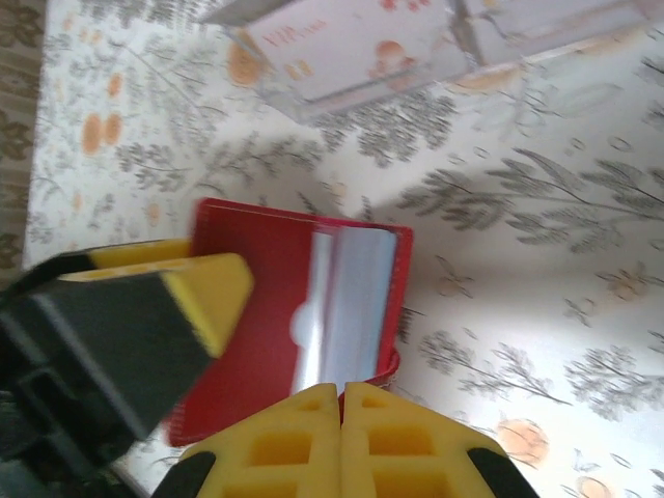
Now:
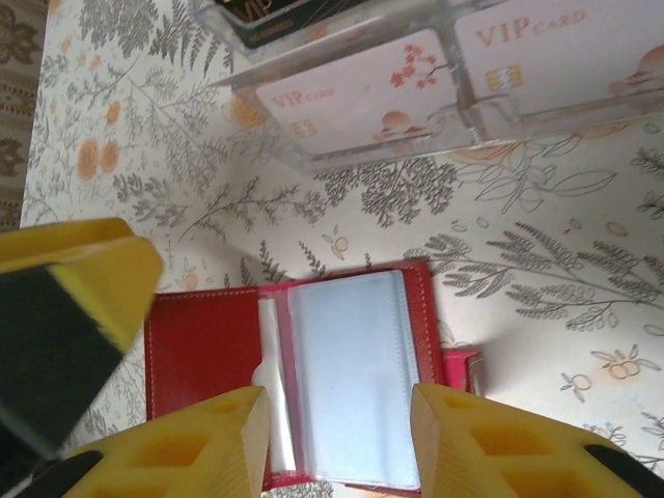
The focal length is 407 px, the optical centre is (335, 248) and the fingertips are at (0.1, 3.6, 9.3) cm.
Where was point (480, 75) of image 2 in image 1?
out of view
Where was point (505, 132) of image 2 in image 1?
[502, 53]
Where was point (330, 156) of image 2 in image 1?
[326, 98]
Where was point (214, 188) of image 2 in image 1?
[214, 148]
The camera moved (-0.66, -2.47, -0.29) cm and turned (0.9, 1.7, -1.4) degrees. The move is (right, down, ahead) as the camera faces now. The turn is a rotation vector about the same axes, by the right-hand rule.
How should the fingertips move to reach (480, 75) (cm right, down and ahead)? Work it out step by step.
Match in image 1: out of view, so can't triangulate
Depth ≈ 14.6 cm
Right of the camera = (x - centre x) · depth / focal length = (480 - 335) · 14.6 / 407 = 5.2 cm
Down from the camera = (y - centre y) · depth / focal length = (75 - 248) · 14.6 / 407 = -6.2 cm
From the fingertips = (right, down, depth) - fingertips = (5.2, -6.2, 14.6) - (0.1, 3.6, 9.3) = (5.1, -9.8, 5.3) cm
Between the fingers? no
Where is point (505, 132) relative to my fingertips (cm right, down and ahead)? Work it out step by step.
Match in image 1: (502, 53)
Lens distortion: small
Without the rotation = (502, 53) rotated by (-0.9, -1.7, 1.4) degrees = (491, 67)
Parallax in y = 67 - 132 = -65 px
Pixels from centre = 67 - 248 = -181 px
Depth = (focal length · move down - pixels from centre · move ahead) / parallax = (407 · (-2.47) - (-181) · (-0.29)) / (-65) = (-1005.29 - 52.49) / (-65) = -1057.78 / (-65) = 16.3 cm
Right of the camera = (x - centre x) · depth / focal length = (505 - 335) · 16.3 / 407 = 6.8 cm
Down from the camera = (y - centre y) · depth / focal length = (132 - 248) · 16.3 / 407 = -4.6 cm
From the fingertips = (right, down, depth) - fingertips = (6.8, -4.6, 16.3) - (0.1, 3.6, 9.3) = (6.7, -8.2, 7.0) cm
Between the fingers? no
